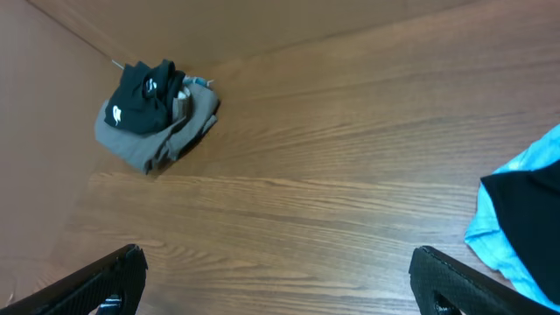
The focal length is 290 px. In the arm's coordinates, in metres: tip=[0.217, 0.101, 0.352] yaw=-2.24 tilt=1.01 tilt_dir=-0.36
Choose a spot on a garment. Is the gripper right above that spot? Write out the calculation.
Garment: at (486, 241)
Spot straight below the gripper: (399, 301)
Error right in the picture ≈ 0.119 m
Error up in the picture ≈ 0.066 m
Picture right, in the arm's axes = (cos(yaw), sin(yaw)) = (cos(-2.24), sin(-2.24)) = (-0.620, -0.784)
Picture up, in the arm's axes = (-sin(yaw), cos(yaw)) = (0.784, -0.620)
Move = error right · picture right + error up · picture up = 0.119 · (-0.620, -0.784) + 0.066 · (0.784, -0.620) = (-0.022, -0.134) m
Goal = tip + move = (0.217, 0.101) + (-0.022, -0.134) = (0.195, -0.033) m
Length of the move = √((-0.022)² + (-0.134)²) = 0.136 m
Lined up (within 0.02 m)? 0.136 ≥ 0.02, so no
